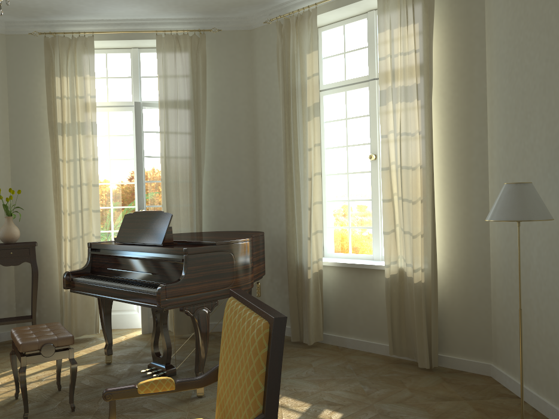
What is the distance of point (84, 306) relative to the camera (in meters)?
5.96

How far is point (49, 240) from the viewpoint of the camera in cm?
606

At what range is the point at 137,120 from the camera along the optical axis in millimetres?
6088

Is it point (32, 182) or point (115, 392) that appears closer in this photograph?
point (115, 392)

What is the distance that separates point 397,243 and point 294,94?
1.89m

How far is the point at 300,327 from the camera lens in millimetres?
5574

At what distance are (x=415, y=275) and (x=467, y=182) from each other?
903mm

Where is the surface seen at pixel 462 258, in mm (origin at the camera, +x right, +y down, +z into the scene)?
(1555, 416, 4523)

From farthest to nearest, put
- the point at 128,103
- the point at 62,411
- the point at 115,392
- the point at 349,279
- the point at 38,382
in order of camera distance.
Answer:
the point at 128,103 > the point at 349,279 > the point at 38,382 > the point at 62,411 > the point at 115,392

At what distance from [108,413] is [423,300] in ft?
8.74

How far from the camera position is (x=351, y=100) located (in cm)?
562

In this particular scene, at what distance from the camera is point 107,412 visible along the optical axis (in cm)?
378

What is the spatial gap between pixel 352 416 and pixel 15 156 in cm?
473

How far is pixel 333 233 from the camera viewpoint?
583cm

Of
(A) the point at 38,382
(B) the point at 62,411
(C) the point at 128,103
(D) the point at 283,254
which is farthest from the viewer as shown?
(C) the point at 128,103

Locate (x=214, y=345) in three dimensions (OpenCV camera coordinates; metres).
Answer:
(-0.68, 1.43, 5.53)

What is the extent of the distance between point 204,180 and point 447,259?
2.88m

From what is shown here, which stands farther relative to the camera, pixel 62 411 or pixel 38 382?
pixel 38 382

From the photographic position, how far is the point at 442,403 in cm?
381

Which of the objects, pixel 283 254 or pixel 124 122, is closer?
pixel 283 254

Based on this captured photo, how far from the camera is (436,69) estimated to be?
15.2ft

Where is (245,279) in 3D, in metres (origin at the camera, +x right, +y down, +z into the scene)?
(-0.28, 0.58, 4.38)

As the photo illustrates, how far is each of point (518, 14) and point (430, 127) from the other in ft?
3.58
